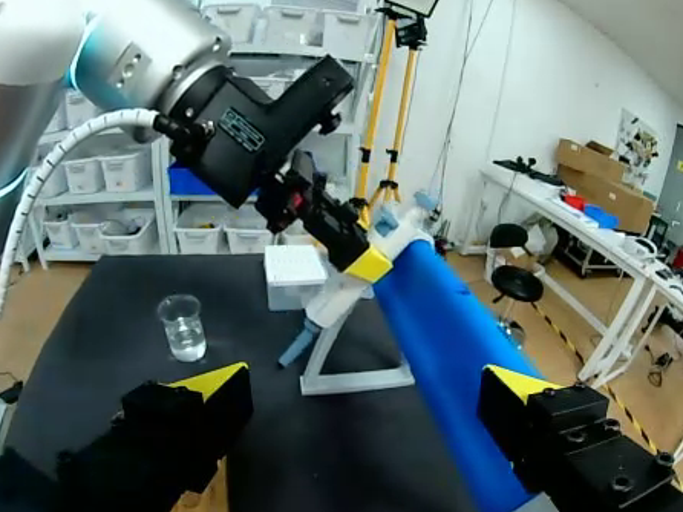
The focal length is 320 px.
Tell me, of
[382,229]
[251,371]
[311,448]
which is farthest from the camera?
[251,371]

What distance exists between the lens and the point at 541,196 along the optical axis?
173.5cm

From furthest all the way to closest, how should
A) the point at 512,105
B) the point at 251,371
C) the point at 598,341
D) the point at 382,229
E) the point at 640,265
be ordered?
the point at 512,105
the point at 598,341
the point at 640,265
the point at 251,371
the point at 382,229

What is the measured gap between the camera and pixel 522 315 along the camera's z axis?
1.917 metres

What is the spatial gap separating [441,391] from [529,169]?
7.383ft

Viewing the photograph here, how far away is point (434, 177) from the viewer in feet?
8.231

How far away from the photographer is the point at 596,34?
1990mm

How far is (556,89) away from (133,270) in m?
3.419

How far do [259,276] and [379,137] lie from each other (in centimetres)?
186.2

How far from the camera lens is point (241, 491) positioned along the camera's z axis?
275 mm

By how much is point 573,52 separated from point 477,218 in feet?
6.825

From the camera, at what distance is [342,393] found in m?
0.421

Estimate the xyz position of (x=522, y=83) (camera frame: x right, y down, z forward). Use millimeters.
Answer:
(1569, -1536, 2228)

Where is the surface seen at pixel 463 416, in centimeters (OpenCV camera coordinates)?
(6.4, 8.6, 14.9)

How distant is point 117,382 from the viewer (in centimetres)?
36.6

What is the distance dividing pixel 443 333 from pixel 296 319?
0.398 m

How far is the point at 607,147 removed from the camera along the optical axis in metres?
2.581

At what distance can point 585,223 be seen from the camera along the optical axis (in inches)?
54.60

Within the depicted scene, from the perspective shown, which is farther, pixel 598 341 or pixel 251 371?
pixel 598 341

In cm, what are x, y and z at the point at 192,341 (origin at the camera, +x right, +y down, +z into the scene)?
(-21.9, 12.2, 42.4)

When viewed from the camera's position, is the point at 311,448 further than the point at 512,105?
No

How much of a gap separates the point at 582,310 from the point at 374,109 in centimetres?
182.7

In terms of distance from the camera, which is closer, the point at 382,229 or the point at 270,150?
the point at 270,150
